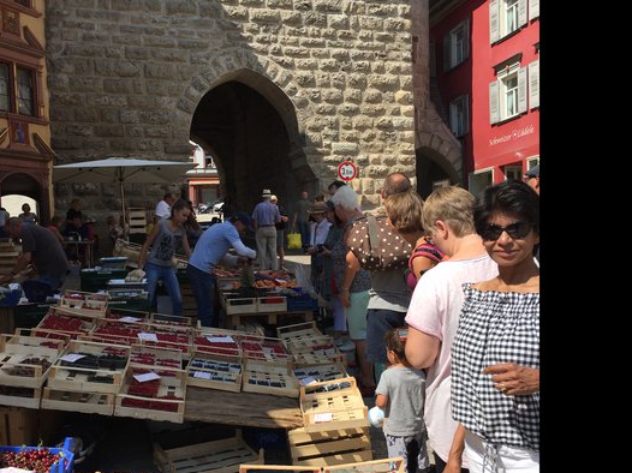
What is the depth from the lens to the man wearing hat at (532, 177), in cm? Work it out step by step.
Edge pixels: (537, 163), (538, 194)
True size across the view: about 28.1 cm
Size in the image = sqrt((538 - 537)^2 + (194 - 163)^2) = 31 px
Focal length: about 680 px
Distance from the camera = focal length * true size / size in the image = 680 * 28.1 / 31 = 616.4 cm
